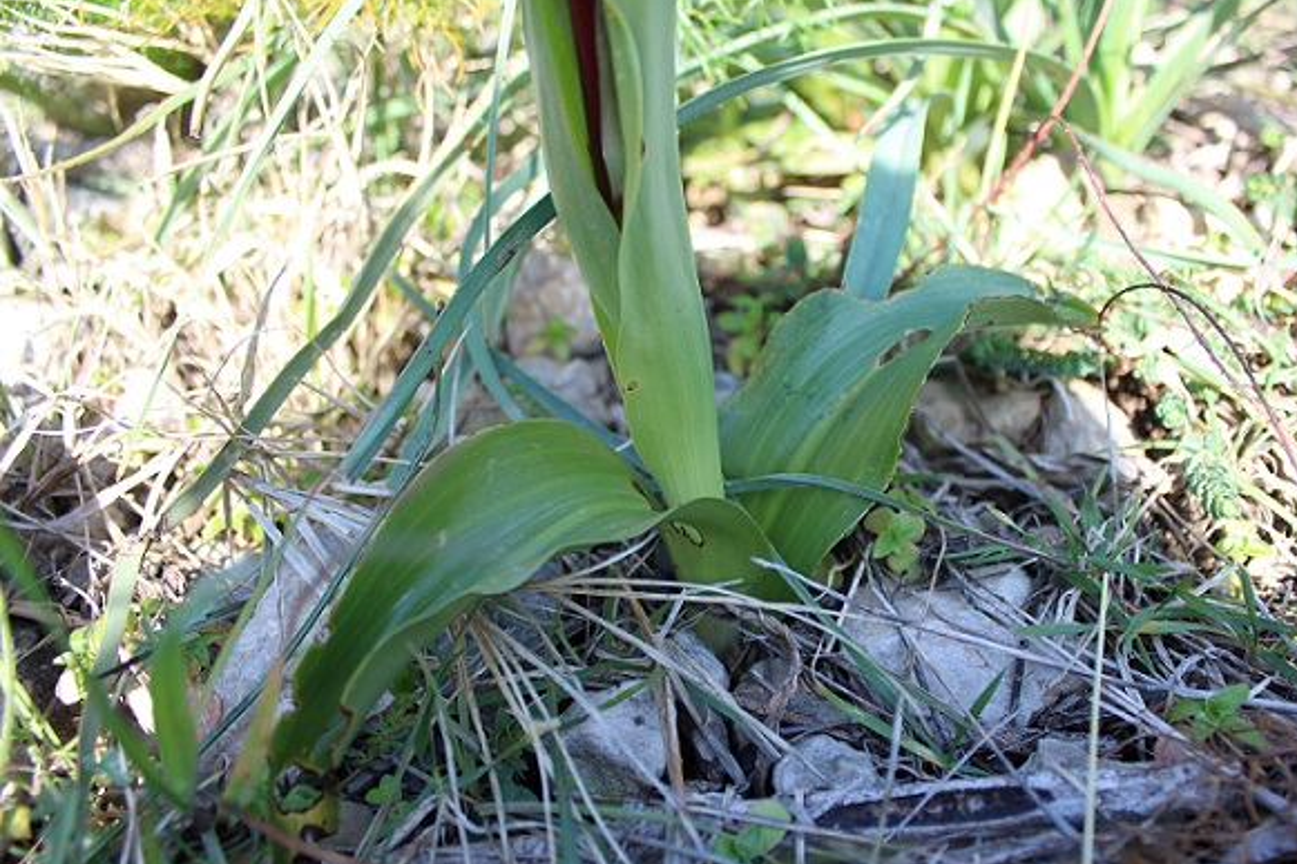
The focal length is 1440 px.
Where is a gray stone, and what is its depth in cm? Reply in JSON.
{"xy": [978, 414], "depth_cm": 50.2}
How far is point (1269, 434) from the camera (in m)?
0.467
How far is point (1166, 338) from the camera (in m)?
0.487
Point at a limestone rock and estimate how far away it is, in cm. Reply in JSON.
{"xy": [619, 742], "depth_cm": 37.0}
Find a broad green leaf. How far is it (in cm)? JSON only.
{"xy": [456, 563], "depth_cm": 35.5}
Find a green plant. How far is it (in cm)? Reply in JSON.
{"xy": [1217, 717], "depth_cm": 37.2}
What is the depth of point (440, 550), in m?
0.354
